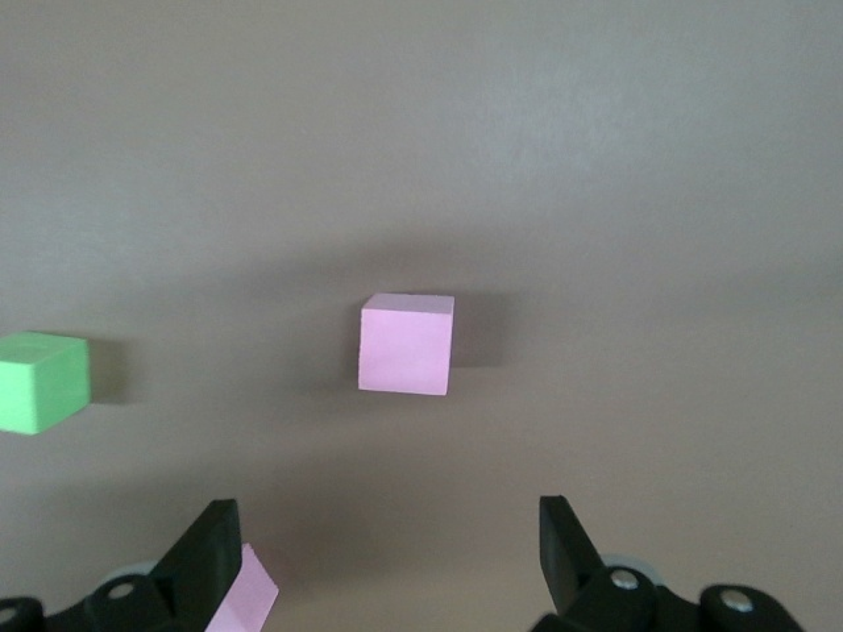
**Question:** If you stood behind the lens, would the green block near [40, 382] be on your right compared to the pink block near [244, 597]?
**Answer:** No

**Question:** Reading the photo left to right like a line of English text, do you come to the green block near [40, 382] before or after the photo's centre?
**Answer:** Before

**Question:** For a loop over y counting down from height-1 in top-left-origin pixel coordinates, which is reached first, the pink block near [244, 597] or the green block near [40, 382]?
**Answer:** The pink block

